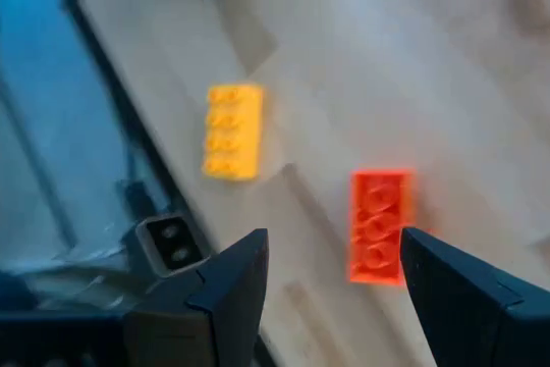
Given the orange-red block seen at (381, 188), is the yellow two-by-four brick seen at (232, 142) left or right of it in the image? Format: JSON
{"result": "left"}
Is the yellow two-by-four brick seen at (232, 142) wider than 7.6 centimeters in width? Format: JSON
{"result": false}
